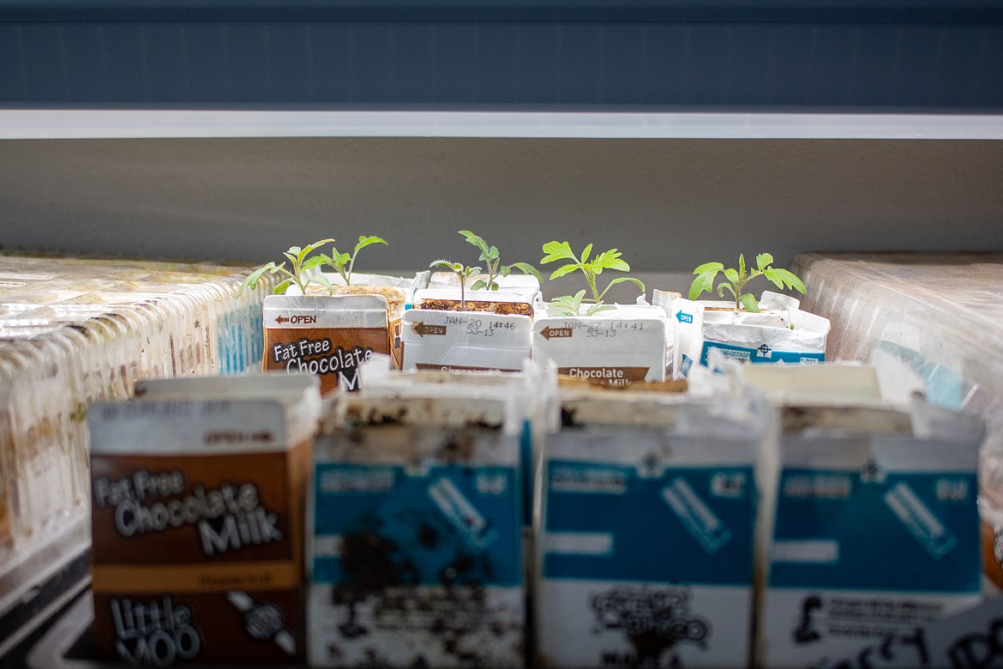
What is the real-world size of the row of cartons at [525, 333] at its longest? (in cm) Answer: My estimate is 28.8 centimetres.
Determine the physical width of the soil-filled carton at [489, 384]. (in cm) Answer: Close to 7.3 centimetres.
Work out which of the row of cartons at [525, 333] and the soil-filled carton at [489, 384] is closer to the camera. Answer: Looks like the soil-filled carton.
the milk carton planter at [328, 315] how wide
(in cm) Answer: I'd say 7.6 centimetres.
Depth to the milk carton planter at [328, 315], please. (in cm) Answer: 48.2 centimetres or so.
If you measured straight from the row of cartons at [525, 333] to the milk carton planter at [328, 315] with a ruler, what would you get? (in cm) Answer: roughly 10.4 centimetres
